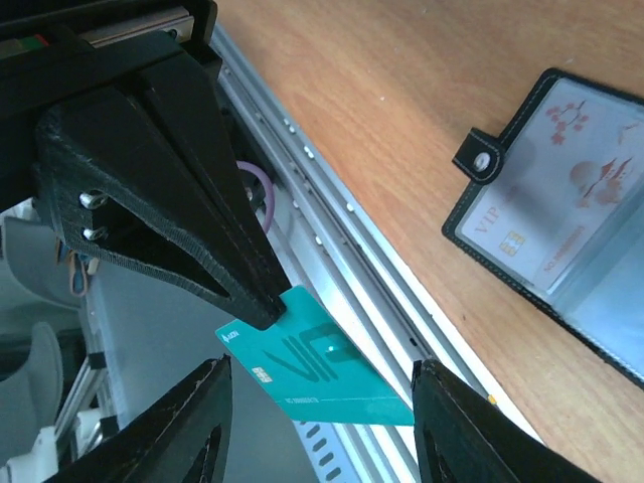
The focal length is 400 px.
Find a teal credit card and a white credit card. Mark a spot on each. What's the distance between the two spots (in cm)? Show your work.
Teal credit card: pixel (303, 359), depth ≈ 13.3 cm
White credit card: pixel (574, 165), depth ≈ 18.7 cm
Offset across the image ≈ 14.8 cm
Depth offset = 18.7 − 13.3 = 5.4 cm
Distance = √(offset across the image² + depth offset²) = √(14.8² + 5.4²) = 15.8 cm
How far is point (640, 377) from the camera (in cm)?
16.3
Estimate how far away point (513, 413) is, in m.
0.208
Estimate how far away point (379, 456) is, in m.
0.263
